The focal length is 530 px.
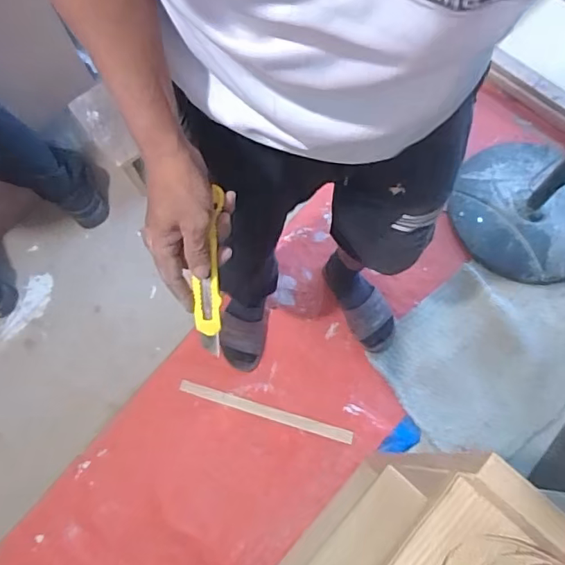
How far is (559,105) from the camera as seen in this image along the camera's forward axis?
4.165ft

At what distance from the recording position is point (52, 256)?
1299mm

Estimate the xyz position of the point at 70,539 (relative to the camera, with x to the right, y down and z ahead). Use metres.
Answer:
(-0.441, 0.528, 1.121)

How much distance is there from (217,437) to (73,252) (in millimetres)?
581

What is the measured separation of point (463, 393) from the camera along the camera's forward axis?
1.133m

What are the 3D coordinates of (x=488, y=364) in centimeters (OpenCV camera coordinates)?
(43.9, 17.1, 114.2)

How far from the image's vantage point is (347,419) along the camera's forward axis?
3.771 ft

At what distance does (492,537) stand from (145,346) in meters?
0.966

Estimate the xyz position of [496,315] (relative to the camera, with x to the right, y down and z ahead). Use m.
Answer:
(0.472, 0.069, 1.174)

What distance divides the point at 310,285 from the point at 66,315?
1.948 feet

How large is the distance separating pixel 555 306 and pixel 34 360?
118.6 centimetres

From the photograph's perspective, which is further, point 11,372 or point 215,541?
point 11,372

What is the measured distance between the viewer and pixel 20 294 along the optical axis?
1.266m

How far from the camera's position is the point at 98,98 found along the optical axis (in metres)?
1.218

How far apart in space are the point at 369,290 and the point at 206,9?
0.911 m

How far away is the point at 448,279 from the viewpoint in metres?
1.233

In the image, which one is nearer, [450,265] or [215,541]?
[215,541]

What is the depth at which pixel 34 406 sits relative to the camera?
120.1cm

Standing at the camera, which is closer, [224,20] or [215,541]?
[224,20]

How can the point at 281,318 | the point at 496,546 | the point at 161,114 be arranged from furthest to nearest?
1. the point at 281,318
2. the point at 161,114
3. the point at 496,546

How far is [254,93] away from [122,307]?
0.953m

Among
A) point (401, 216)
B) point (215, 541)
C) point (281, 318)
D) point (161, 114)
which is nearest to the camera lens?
point (161, 114)

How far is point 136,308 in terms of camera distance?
1262mm
